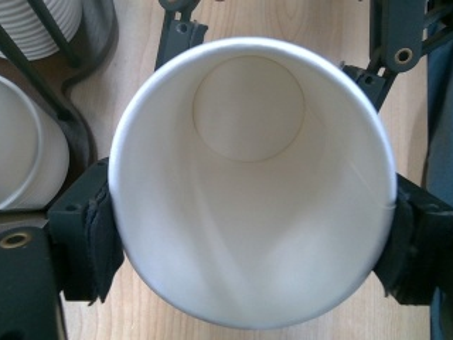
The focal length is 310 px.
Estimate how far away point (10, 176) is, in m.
0.136
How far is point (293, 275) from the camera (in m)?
0.084
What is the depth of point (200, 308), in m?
0.080
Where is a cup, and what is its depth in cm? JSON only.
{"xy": [254, 180], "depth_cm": 12.3}
